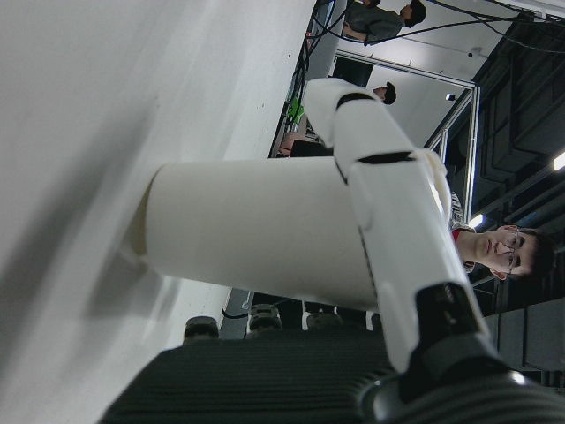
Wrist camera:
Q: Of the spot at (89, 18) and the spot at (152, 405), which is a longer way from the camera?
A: That would be the spot at (89, 18).
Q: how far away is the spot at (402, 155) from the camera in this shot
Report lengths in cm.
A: Somewhere near 11.8 centimetres.
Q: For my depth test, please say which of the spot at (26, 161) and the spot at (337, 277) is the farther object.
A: The spot at (337, 277) is further.
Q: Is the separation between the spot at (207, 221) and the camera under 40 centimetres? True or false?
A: True
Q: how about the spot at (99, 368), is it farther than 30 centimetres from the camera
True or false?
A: False
